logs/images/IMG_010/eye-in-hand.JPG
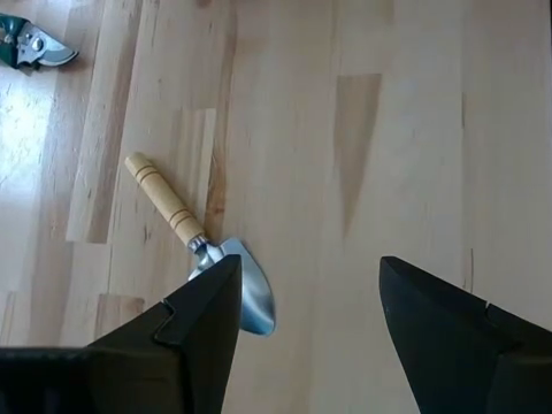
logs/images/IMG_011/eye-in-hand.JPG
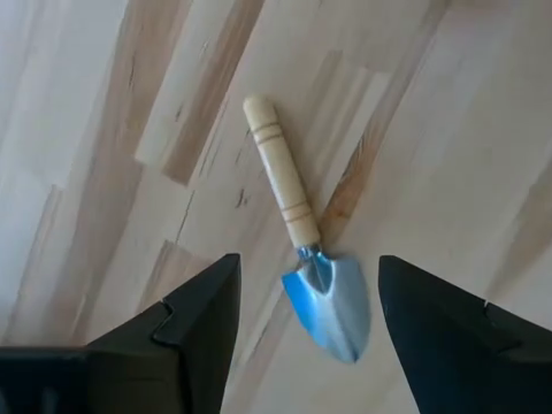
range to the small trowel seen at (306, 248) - 221 mm
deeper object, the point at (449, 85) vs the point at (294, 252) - The point at (294, 252)
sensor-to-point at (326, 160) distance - 224 mm
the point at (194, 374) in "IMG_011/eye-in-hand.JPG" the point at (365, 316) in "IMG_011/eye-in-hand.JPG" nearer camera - The point at (194, 374) in "IMG_011/eye-in-hand.JPG"
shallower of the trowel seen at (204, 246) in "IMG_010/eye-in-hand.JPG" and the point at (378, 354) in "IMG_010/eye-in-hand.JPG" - The point at (378, 354) in "IMG_010/eye-in-hand.JPG"
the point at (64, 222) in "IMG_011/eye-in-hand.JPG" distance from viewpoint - 275 mm
